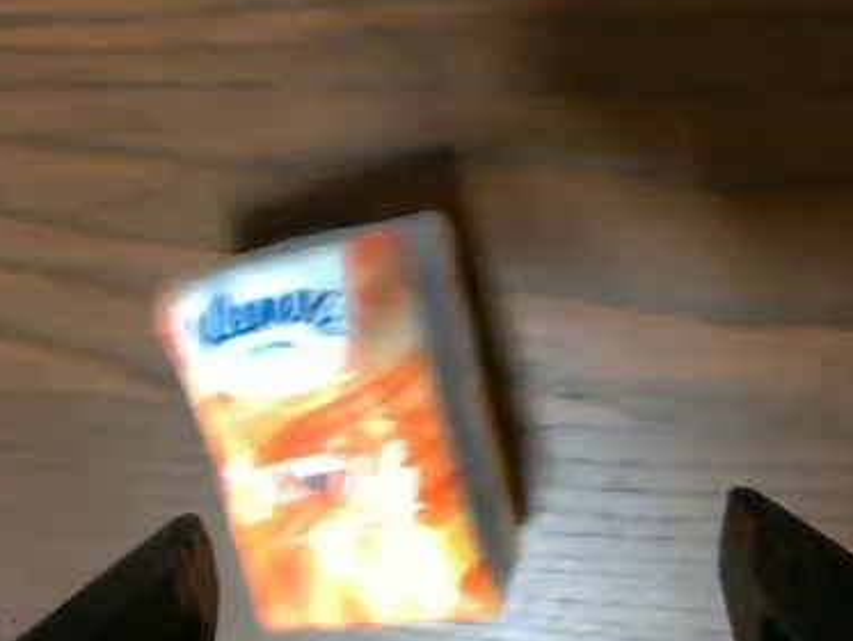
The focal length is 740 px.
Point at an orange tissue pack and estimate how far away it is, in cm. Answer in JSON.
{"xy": [341, 429], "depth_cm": 12.9}
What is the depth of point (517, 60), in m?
0.138
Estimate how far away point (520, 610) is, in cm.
16.0
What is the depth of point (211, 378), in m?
0.134
